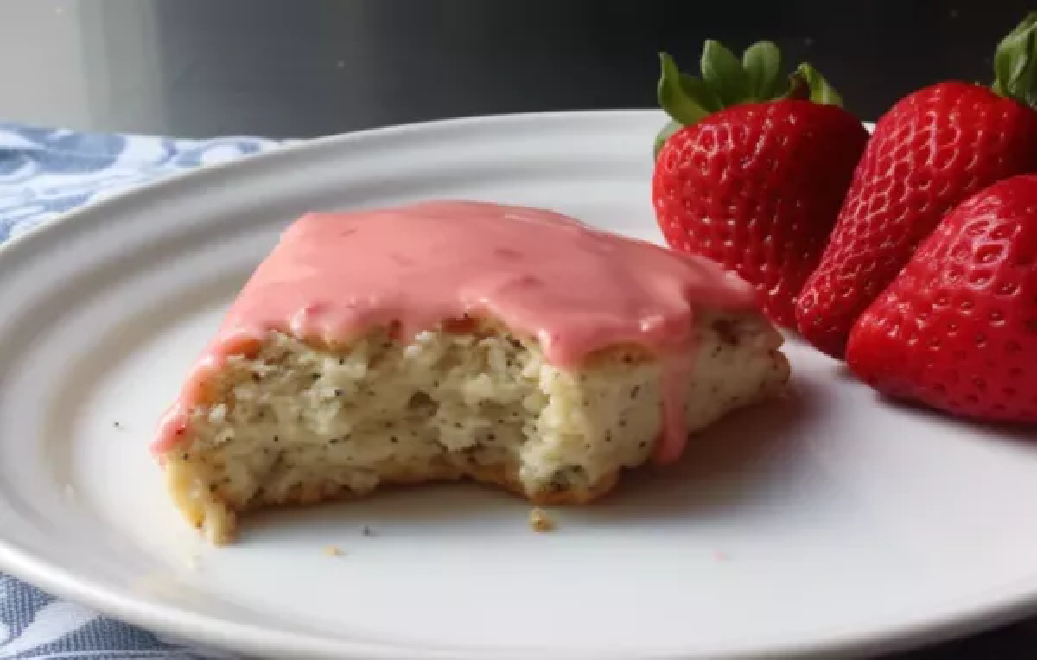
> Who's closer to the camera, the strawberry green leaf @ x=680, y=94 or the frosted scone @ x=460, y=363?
the frosted scone
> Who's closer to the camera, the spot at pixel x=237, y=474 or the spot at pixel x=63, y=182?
the spot at pixel x=237, y=474
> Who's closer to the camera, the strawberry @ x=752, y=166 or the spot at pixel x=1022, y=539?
the spot at pixel x=1022, y=539
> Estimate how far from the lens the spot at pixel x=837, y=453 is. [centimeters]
33.0 cm
